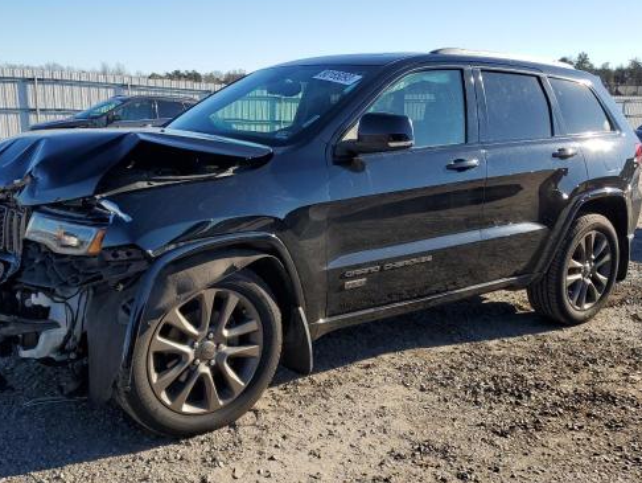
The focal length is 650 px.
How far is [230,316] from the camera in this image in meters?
3.30

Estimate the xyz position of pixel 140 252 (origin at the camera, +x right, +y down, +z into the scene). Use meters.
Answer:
(-0.81, 0.05, 2.89)

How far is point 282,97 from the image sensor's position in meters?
4.15

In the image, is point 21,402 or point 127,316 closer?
point 127,316

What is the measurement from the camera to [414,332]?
4.86 m

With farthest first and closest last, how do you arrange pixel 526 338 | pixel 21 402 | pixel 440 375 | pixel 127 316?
pixel 526 338
pixel 440 375
pixel 21 402
pixel 127 316

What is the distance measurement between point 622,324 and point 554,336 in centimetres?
70

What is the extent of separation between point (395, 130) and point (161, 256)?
4.63ft

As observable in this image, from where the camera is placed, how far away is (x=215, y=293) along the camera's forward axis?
316 centimetres

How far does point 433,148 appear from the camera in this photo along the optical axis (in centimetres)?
402

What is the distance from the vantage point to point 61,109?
74.3 ft

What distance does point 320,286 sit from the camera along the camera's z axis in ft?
11.6

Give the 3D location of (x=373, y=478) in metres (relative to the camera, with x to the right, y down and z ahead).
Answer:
(0.24, 1.08, 2.99)

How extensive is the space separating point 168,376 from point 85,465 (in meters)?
0.54

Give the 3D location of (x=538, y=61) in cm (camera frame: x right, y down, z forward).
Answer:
(161, -133, 487)

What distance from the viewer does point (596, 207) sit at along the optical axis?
5167 millimetres

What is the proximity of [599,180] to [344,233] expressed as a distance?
2.46 meters

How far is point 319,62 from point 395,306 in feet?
5.61

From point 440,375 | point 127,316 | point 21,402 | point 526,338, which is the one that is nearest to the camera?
point 127,316

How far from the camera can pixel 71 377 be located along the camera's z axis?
9.76 feet

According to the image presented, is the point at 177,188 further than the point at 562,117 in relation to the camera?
No

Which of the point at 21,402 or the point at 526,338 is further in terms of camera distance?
the point at 526,338

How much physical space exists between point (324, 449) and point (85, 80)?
22780mm
